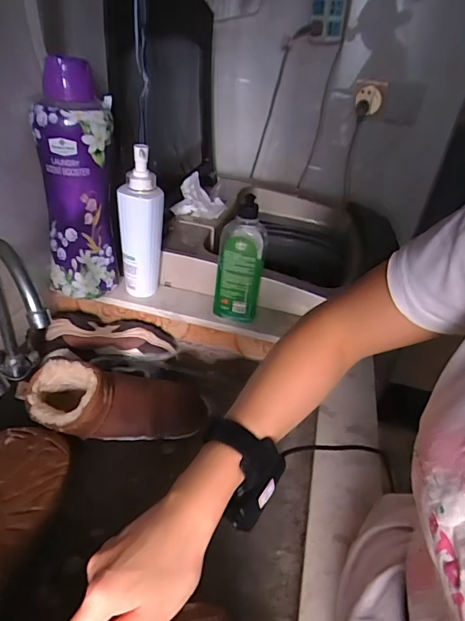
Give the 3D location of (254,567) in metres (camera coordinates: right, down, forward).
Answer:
(0.023, 0.266, 0.439)

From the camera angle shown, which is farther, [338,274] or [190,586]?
[338,274]

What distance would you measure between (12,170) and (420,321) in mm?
577

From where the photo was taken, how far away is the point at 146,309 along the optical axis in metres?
0.752

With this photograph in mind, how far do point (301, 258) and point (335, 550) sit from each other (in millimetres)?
907

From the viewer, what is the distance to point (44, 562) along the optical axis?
43.2cm

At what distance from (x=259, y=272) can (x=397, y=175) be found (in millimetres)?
896

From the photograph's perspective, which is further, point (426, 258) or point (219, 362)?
point (219, 362)

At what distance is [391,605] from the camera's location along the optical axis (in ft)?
0.995

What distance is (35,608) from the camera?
403 mm

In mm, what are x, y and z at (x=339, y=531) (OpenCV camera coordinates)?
(109, 225, 431)

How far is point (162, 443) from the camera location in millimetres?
581

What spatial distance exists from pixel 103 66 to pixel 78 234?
309mm

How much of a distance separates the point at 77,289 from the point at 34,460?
0.306m

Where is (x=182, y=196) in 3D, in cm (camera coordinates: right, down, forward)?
(-11.4, -25.6, 95.3)

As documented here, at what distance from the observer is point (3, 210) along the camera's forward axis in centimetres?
61.6

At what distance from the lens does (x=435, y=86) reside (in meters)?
1.214

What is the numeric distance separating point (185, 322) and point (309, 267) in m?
0.604

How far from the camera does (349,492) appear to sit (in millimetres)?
471

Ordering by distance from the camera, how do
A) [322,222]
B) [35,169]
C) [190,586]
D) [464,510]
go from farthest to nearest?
[322,222]
[35,169]
[190,586]
[464,510]

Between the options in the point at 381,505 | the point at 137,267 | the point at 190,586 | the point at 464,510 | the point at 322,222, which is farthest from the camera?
the point at 322,222

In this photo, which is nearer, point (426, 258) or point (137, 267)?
point (426, 258)

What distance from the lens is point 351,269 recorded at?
3.995 feet
